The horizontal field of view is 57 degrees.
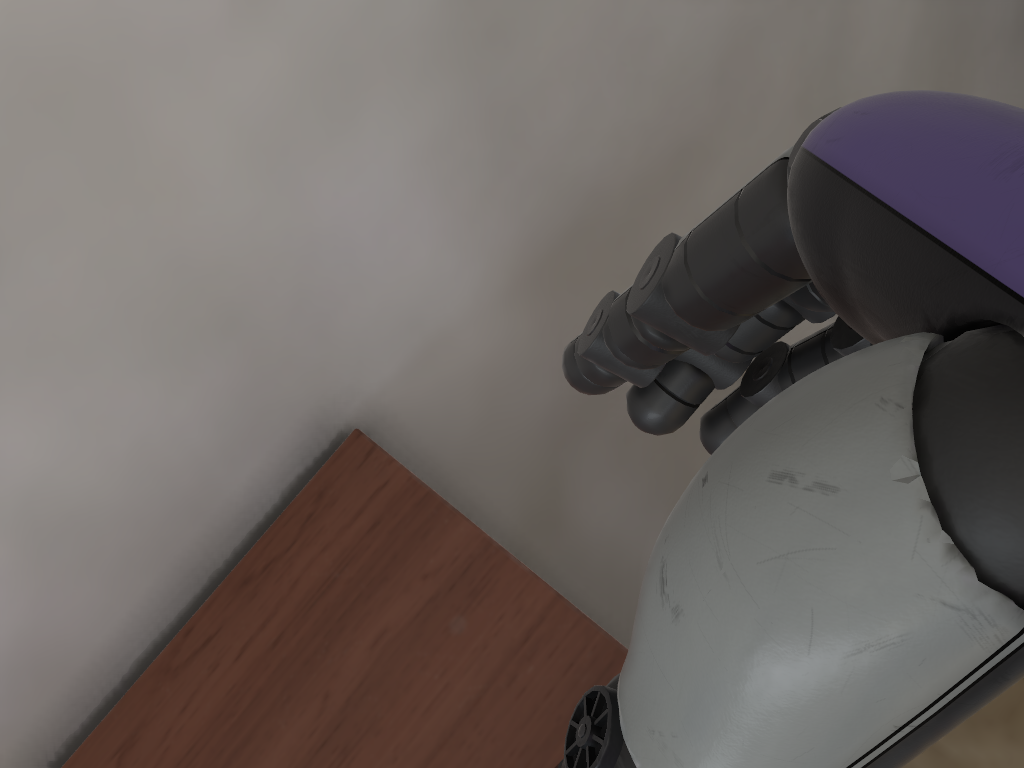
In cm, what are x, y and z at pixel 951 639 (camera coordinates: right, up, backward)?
(5.6, -3.2, -12.1)

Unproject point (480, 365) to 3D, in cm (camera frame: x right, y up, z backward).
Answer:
(-2.8, 1.6, -83.9)

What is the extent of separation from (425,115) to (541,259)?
0.189 metres

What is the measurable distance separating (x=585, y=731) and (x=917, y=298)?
0.090 metres

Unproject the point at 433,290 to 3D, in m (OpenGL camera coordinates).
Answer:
(-0.063, 0.075, -0.766)

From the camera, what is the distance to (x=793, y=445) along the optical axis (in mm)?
131

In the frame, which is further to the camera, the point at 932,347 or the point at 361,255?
the point at 361,255

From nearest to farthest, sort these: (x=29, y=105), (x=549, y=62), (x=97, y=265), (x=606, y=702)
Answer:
1. (x=606, y=702)
2. (x=29, y=105)
3. (x=97, y=265)
4. (x=549, y=62)

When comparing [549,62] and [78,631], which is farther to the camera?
[549,62]

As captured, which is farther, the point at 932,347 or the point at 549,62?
the point at 549,62

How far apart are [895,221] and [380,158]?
566 mm

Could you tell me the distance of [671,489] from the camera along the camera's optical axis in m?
1.155

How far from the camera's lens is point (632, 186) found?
872 mm

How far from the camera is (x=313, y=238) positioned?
67.1 cm

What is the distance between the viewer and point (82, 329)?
23.18 inches

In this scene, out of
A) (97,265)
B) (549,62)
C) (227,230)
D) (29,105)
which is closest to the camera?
(29,105)

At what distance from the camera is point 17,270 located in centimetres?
54.9

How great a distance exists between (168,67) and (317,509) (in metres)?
0.330

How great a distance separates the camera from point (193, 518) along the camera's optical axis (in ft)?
2.312

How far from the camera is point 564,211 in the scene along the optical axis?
2.713 ft

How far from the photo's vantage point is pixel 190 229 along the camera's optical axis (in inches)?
23.92

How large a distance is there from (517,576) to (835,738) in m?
0.493

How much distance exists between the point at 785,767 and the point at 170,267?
553mm
